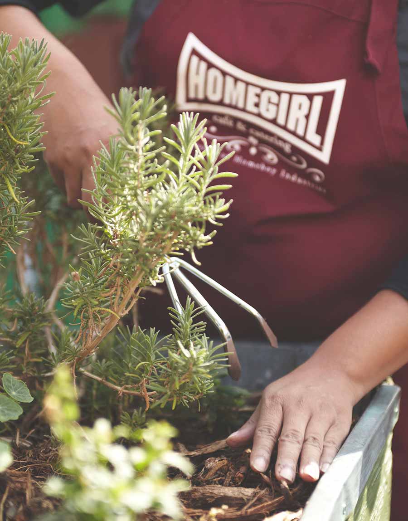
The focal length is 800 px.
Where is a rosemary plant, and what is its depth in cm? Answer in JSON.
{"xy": [144, 240], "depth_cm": 70.4}
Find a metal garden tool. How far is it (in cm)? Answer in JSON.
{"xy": [208, 310], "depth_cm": 82.2}
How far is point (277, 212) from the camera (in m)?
1.23
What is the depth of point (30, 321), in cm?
88.5
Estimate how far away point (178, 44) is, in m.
1.21
